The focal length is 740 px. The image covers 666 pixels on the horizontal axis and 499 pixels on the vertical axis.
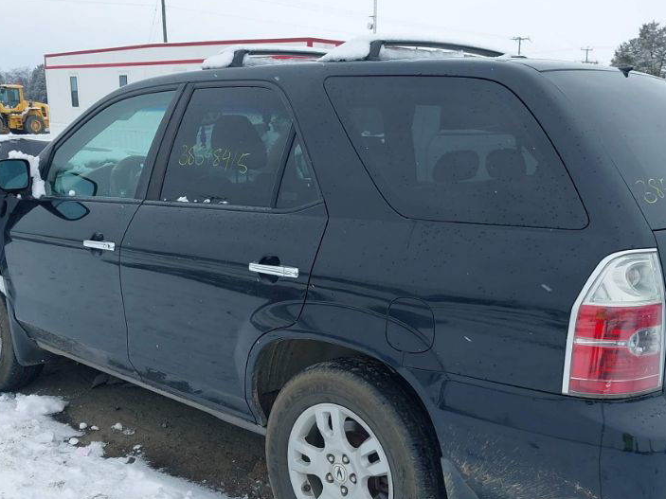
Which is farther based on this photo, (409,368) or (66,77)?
(66,77)

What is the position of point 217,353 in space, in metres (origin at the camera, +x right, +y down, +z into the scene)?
(-0.49, 0.44, 3.12)

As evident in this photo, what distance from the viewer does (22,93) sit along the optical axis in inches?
1649

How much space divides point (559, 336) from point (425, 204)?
65 cm

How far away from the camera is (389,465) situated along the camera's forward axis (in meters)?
2.49

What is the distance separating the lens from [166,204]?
3.38 meters

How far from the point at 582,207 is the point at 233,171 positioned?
154cm

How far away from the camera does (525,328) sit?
2.15 m

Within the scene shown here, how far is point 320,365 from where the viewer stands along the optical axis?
2712mm

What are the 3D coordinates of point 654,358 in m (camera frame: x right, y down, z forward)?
(0.93, 0.32, 2.08)

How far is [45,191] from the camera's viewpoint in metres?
4.16

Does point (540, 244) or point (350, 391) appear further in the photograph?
point (350, 391)

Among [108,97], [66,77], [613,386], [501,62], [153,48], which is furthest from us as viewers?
[66,77]

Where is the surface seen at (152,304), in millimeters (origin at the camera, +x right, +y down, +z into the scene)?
(-821, 252, 3389)

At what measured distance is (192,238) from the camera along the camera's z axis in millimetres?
3179

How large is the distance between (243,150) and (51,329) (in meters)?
1.70

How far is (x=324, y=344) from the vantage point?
2877 millimetres

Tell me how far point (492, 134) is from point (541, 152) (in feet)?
0.66

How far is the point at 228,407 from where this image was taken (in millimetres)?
3194

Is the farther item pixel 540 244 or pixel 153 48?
pixel 153 48

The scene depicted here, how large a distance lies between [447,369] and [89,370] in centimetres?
342

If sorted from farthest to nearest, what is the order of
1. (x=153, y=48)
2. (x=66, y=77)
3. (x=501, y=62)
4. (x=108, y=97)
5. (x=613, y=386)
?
(x=66, y=77)
(x=153, y=48)
(x=108, y=97)
(x=501, y=62)
(x=613, y=386)

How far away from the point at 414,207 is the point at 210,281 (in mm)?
1023
